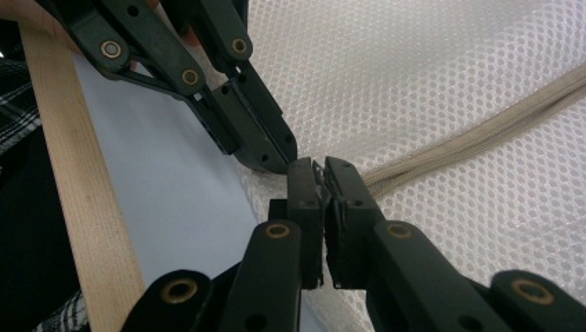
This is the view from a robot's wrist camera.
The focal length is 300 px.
Query: For the log: distance between point (552, 249) and point (270, 190)?
(A) 5 centimetres
(B) 2 centimetres
(C) 10 centimetres
(D) 22 centimetres
Result: (C) 10 centimetres
Query: Tell me the distance from the camera to point (469, 32).
(A) 14 centimetres
(B) 37 centimetres
(C) 23 centimetres
(D) 9 centimetres
Result: (A) 14 centimetres
Query: closer one? point (552, 249) / point (120, 161)
(A) point (552, 249)
(B) point (120, 161)
Result: (A) point (552, 249)
